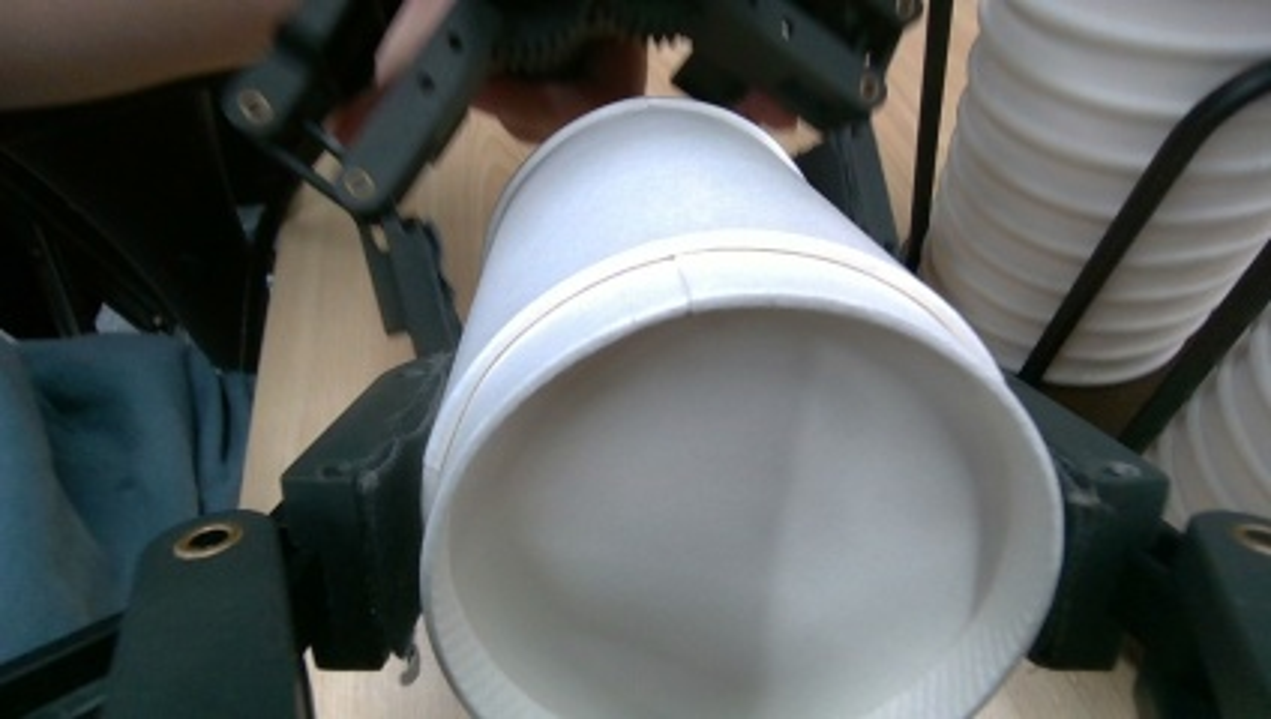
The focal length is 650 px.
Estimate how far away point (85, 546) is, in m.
0.210
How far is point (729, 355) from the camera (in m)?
0.062
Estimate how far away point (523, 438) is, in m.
0.064
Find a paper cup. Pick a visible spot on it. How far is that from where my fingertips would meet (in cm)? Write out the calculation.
Where the fingertips would meet: at (685, 409), depth ≈ 11.2 cm
Paper cup: at (744, 501), depth ≈ 6.7 cm
Forward = object depth - fingertip depth = 6.7 - 11.2 = -4.5 cm
Right of the fingertips ≈ 0.3 cm
Down from the fingertips ≈ 0.6 cm
Total distance = sqrt(forward^2 + right^2 + down^2) = sqrt((-4.5)^2 + 0.3^2 + 0.6^2) = 4.5 cm
